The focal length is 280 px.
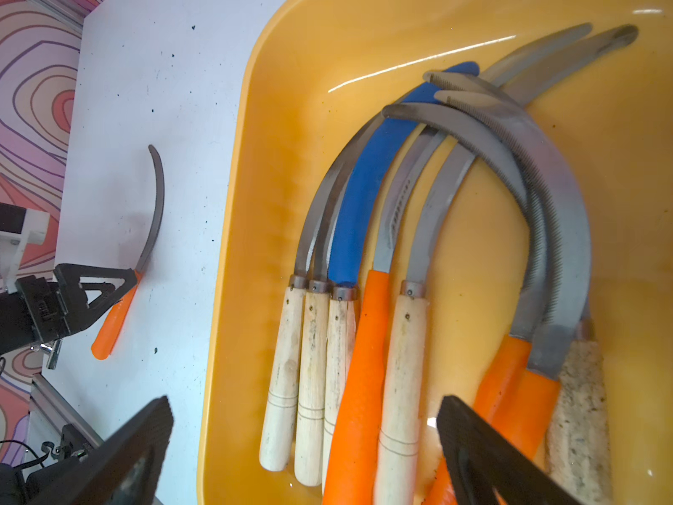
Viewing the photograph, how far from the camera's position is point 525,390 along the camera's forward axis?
0.15 metres

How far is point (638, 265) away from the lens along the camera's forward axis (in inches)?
6.13

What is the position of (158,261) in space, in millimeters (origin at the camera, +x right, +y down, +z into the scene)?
(-238, 11, 352)

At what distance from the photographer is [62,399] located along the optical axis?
459 mm

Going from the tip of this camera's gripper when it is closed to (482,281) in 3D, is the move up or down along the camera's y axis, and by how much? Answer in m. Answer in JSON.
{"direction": "up", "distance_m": 0.034}

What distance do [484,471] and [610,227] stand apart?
5.81 inches

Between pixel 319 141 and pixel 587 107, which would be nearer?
pixel 587 107

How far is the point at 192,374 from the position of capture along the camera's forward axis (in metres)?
0.30

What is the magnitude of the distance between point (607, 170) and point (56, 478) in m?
0.64

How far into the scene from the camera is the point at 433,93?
19.8cm

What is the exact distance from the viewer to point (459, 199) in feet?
0.63

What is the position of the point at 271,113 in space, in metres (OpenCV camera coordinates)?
(-0.050, -0.098, 0.210)

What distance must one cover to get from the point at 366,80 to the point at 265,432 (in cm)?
26.8

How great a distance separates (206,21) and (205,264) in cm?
29.1

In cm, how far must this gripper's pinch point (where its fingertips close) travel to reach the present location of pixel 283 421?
13.9

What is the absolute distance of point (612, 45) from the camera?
0.16 m

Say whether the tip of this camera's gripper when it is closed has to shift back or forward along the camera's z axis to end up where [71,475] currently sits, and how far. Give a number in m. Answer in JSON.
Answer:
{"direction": "back", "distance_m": 0.037}

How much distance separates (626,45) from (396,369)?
0.20m

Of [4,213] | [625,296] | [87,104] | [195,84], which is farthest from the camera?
[87,104]

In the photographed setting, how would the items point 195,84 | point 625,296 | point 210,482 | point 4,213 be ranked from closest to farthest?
point 625,296 < point 210,482 < point 4,213 < point 195,84

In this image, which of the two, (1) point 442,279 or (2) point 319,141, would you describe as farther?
(2) point 319,141

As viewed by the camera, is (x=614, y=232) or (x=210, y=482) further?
(x=210, y=482)

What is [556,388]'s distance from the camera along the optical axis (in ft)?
0.49

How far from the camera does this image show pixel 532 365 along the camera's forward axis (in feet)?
0.51

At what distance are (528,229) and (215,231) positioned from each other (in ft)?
0.92

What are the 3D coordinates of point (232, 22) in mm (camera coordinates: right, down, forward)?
(-123, -252, 320)

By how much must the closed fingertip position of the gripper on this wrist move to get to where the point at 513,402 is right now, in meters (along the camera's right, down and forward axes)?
(0.099, 0.021, 0.060)
